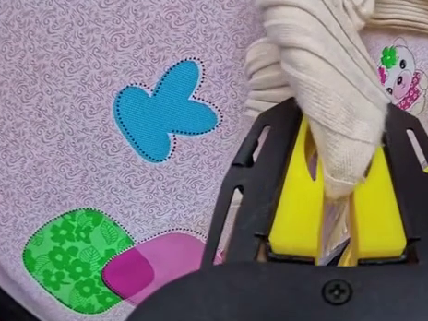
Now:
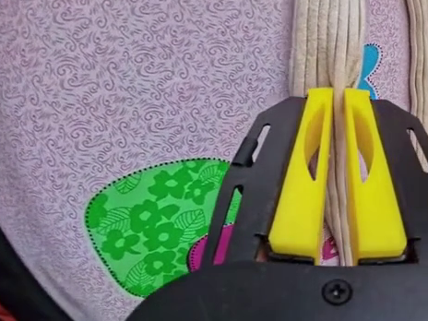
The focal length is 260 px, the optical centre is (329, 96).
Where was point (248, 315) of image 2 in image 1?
on the gripper
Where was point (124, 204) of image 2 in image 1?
[42, 251]
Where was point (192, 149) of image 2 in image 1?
[62, 205]
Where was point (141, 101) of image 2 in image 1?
[17, 181]
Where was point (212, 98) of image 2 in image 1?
[55, 164]
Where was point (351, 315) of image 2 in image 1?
on the gripper
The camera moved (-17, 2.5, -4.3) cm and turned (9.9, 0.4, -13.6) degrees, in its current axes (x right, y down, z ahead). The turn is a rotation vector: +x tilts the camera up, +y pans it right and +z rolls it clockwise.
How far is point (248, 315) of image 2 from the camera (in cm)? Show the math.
Match in image 1: it moves with the camera, so can't triangulate
Depth by eye: about 4.1 cm
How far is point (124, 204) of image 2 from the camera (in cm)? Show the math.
Match in image 1: (42, 251)
Lens distortion: too large to triangulate
Depth by eye: about 14.5 cm
